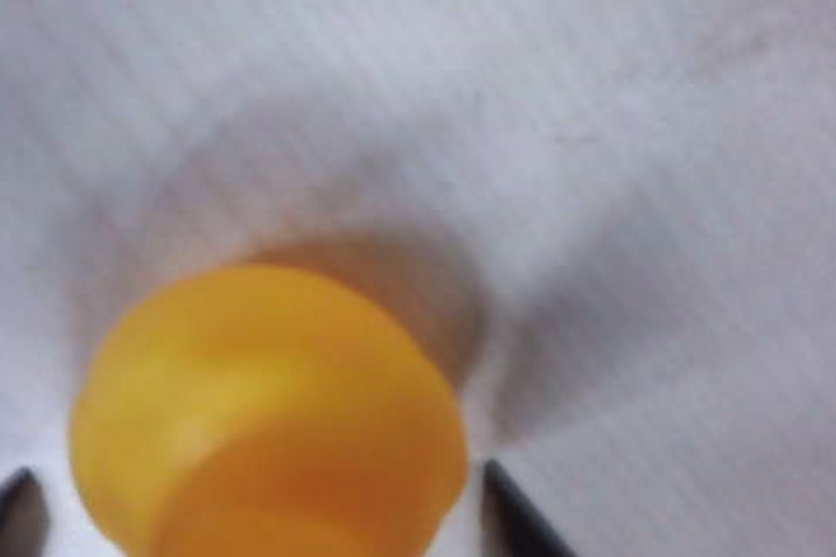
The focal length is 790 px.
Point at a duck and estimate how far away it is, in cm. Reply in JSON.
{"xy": [271, 419], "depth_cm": 8.0}
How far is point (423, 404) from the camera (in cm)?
8.8
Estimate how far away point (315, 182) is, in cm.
9.4
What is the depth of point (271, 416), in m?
0.08
